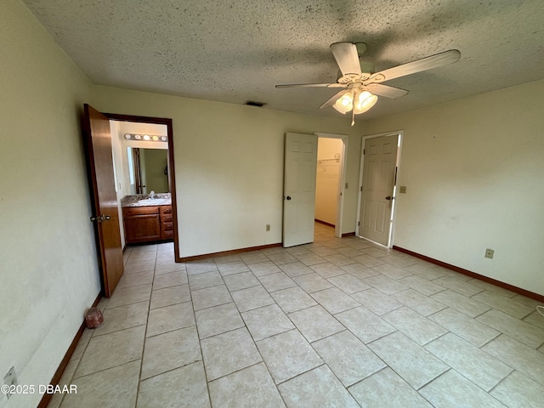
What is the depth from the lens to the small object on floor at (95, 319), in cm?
186.3
